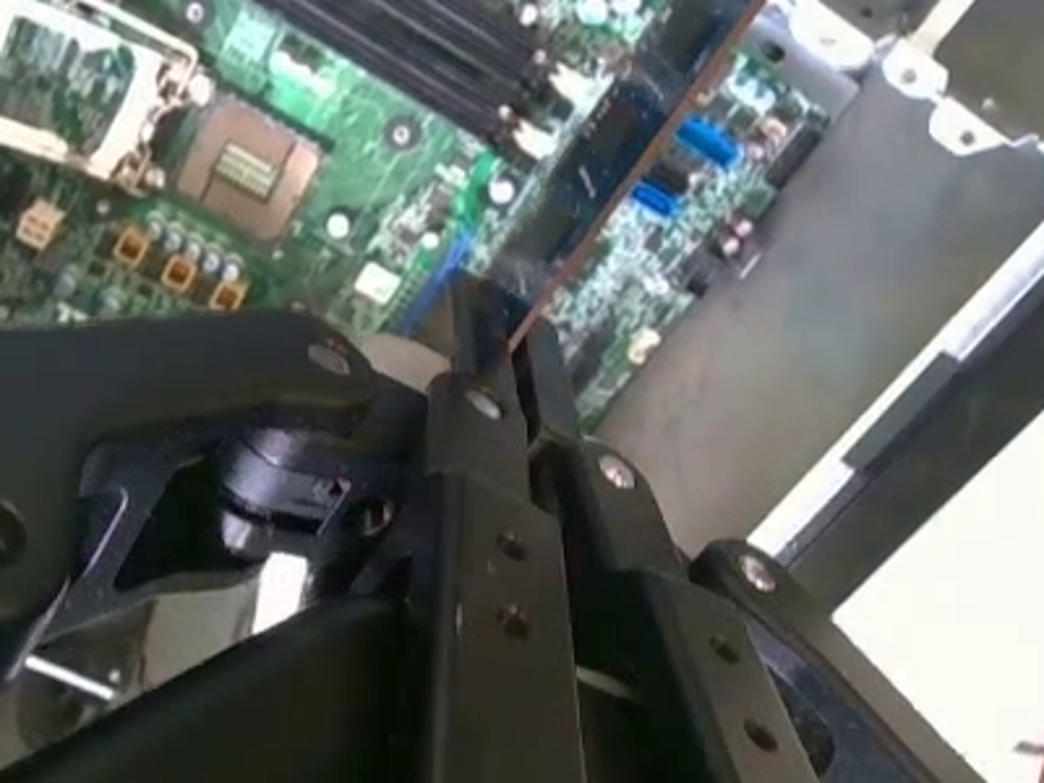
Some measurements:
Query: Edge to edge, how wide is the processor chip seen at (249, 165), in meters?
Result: Approx. 0.040 meters.
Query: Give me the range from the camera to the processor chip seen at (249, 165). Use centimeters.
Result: Approx. 34.7 centimeters.
